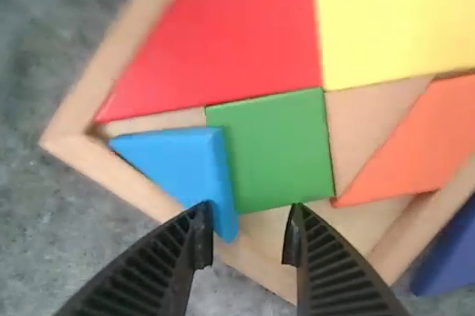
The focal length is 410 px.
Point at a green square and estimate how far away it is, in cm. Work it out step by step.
Pixel: (276, 133)
Endpoints: (263, 97), (282, 205)
Apparent span = sqrt((282 - 263)^2 + (205 - 97)^2) = 110 px
Actual span ≈ 3.6 cm
Depth = focal length * actual span / apparent span = 410 * 3.6 / 110 = 13.4 cm
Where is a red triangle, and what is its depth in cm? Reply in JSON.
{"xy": [236, 38], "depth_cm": 12.2}
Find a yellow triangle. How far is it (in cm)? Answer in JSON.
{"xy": [402, 15], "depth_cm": 12.5}
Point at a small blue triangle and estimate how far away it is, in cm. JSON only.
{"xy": [183, 160], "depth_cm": 12.6}
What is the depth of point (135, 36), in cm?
12.0
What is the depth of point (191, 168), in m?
0.126
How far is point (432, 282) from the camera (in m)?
0.144
